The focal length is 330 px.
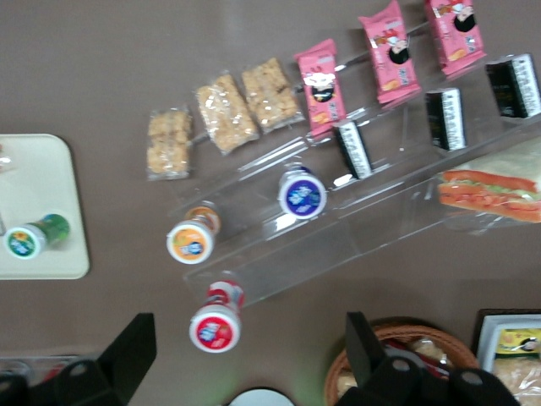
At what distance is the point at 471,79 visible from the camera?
0.511 m

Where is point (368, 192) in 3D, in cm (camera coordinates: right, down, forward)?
(16.2, -1.9, 56.4)

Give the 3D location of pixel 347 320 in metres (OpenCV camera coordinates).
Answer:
(0.030, 0.047, 0.131)

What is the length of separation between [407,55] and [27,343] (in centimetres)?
86.3

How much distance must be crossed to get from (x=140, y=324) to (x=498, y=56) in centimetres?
61.8

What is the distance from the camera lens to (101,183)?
1.860 feet

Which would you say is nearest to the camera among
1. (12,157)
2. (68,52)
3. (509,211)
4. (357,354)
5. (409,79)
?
(357,354)

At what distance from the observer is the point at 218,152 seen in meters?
0.550

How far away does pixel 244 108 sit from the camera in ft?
1.609

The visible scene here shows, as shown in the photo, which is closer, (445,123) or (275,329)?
(445,123)

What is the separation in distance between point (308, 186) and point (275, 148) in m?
0.177

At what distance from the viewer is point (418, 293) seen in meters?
0.614

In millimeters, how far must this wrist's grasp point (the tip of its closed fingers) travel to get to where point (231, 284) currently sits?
293

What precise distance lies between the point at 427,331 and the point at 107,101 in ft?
2.235

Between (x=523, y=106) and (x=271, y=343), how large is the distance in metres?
0.562

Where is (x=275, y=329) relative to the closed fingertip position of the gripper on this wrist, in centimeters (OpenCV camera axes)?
(1.3, 19.4, 48.2)

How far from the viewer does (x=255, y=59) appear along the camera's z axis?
0.512 metres

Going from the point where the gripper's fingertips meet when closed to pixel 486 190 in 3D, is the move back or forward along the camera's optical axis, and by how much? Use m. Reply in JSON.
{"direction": "forward", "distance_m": 0.193}

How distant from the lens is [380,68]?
45.2 centimetres

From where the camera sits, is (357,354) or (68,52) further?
(68,52)

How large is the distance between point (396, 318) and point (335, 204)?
10.39 inches

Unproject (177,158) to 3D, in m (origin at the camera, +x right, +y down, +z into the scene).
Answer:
(-0.149, -0.069, 0.499)

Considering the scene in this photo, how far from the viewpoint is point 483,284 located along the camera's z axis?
60.7cm

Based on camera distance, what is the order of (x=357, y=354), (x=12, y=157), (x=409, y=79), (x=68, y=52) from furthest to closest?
(x=12, y=157) > (x=68, y=52) > (x=409, y=79) > (x=357, y=354)

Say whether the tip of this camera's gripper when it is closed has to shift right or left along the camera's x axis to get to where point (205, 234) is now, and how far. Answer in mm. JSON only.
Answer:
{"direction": "left", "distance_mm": 76}

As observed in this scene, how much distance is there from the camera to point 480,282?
0.607 metres
